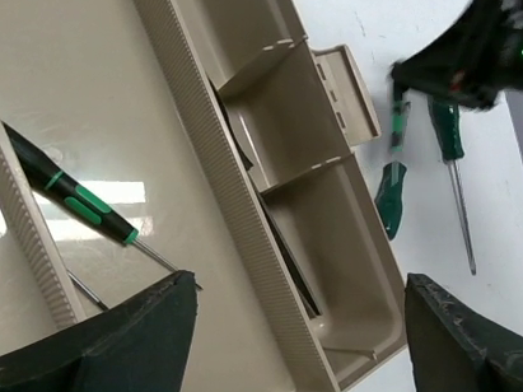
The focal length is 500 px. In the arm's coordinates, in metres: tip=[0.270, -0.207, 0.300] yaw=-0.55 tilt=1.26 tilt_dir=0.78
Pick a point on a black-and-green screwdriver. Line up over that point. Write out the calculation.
Black-and-green screwdriver: at (71, 191)
Spot straight below the gripper: (137, 326)
Offset right in the picture ~ -0.044 m
Offset up in the picture ~ 0.064 m
Picture right, in the arm's axes = (cos(yaw), sin(yaw)) = (cos(-0.55), sin(-0.55)) = (0.853, -0.523)
Picture up, in the arm's axes = (-sin(yaw), cos(yaw)) = (0.523, 0.853)
Move = offset right * picture right + offset up * picture up = -0.044 * (0.853, -0.523) + 0.064 * (0.523, 0.853) = (-0.004, 0.078) m
Goal = tip + move = (0.270, -0.207) + (-0.004, 0.078) = (0.266, -0.129) m
Length of the move = sqrt((-0.004)**2 + 0.078**2) = 0.078 m
Lined up before the move (within 0.02 m)? 0.078 >= 0.02, so no
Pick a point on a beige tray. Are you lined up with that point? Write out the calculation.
Beige tray: at (110, 70)
Spot straight below the gripper: (137, 326)
Offset right in the picture ~ -0.034 m
Offset up in the picture ~ 0.142 m
Picture right, in the arm's axes = (cos(yaw), sin(yaw)) = (cos(-0.55), sin(-0.55)) = (0.853, -0.523)
Picture up, in the arm's axes = (-sin(yaw), cos(yaw)) = (0.523, 0.853)
Move = offset right * picture right + offset up * picture up = -0.034 * (0.853, -0.523) + 0.142 * (0.523, 0.853) = (0.045, 0.139) m
Goal = tip + move = (0.270, -0.207) + (0.045, 0.139) = (0.315, -0.068) m
Length of the move = sqrt(0.045**2 + 0.139**2) = 0.146 m
Lined up (within 0.02 m)? 0.146 >= 0.02, so no
